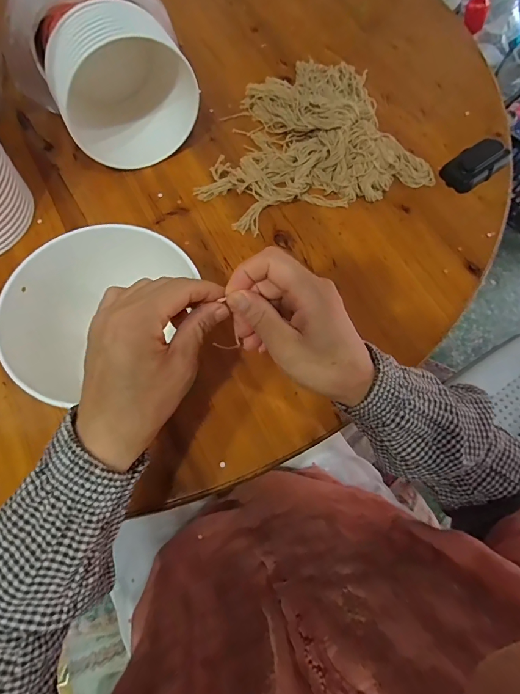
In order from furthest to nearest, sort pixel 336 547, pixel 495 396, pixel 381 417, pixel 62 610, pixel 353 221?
pixel 495 396, pixel 353 221, pixel 336 547, pixel 381 417, pixel 62 610

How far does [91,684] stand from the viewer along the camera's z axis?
508mm

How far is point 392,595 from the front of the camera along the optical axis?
0.970 feet

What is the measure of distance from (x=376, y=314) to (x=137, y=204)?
13.61 inches

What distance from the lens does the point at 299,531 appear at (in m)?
0.451

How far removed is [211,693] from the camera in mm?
273

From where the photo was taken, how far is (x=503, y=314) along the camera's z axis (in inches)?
52.87

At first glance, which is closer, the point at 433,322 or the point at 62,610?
the point at 62,610

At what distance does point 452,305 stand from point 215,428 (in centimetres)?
31.9

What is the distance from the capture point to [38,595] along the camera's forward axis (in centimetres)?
21.4

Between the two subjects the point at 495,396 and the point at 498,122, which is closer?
the point at 498,122

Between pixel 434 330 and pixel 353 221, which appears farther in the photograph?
pixel 353 221

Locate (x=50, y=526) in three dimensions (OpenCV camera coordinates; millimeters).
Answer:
(-113, 97, 214)

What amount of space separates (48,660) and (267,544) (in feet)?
0.788

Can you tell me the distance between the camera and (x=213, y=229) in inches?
19.82

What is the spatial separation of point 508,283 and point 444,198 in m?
1.074

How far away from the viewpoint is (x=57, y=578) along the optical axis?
0.712 feet

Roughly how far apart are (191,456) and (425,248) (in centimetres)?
38.6

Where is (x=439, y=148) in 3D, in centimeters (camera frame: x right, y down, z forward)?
(27.2, -30.2, 59.1)

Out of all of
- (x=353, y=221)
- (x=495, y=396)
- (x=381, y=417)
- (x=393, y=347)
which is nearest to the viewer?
(x=381, y=417)

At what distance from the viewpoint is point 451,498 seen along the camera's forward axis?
347mm

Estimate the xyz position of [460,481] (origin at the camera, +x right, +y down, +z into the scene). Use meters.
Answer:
(0.164, 0.109, 0.332)

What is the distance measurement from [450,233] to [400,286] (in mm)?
114
